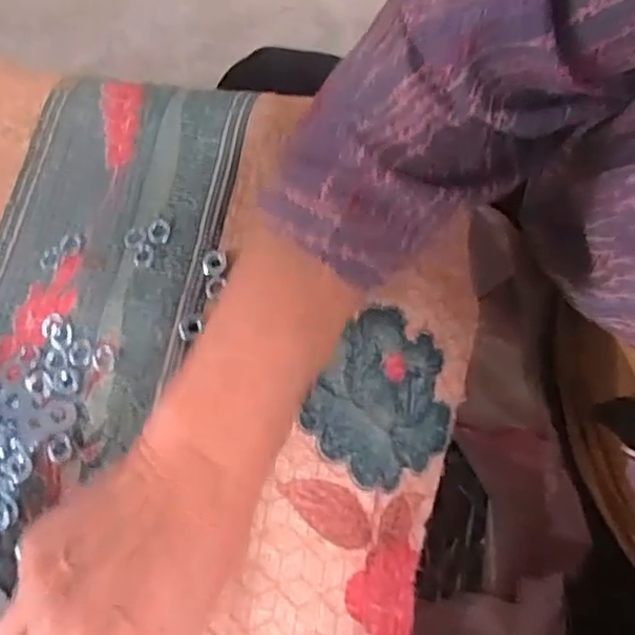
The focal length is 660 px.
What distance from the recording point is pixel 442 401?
38.4 cm

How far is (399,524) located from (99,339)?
0.601 feet

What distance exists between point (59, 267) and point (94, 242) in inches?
0.99

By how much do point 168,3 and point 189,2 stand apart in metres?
0.040

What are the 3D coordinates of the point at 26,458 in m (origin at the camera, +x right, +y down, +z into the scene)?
(-0.151, 0.069, 0.337)

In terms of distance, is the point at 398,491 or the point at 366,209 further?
the point at 398,491

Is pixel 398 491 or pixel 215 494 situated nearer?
pixel 215 494

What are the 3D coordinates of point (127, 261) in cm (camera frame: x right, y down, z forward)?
(-11.2, -3.5, 37.1)

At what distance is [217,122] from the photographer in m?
0.397

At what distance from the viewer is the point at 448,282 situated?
39.3 centimetres

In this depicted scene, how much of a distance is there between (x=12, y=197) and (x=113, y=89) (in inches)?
3.80

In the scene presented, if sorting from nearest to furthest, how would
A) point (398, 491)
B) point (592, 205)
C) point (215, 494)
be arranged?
point (215, 494) → point (592, 205) → point (398, 491)

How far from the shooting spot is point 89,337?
14.03 inches

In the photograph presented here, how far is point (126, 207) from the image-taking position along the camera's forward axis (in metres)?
0.381

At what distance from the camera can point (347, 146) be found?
283 millimetres

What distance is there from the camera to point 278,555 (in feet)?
1.047

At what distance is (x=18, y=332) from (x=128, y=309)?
6.6 cm

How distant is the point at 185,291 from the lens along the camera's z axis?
1.192 ft

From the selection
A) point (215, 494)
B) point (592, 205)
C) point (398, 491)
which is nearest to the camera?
point (215, 494)

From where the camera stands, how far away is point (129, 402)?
34.6cm

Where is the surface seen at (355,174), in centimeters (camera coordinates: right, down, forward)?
(1.4, -6.4, 28.2)

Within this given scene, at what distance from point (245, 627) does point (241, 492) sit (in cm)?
6.6
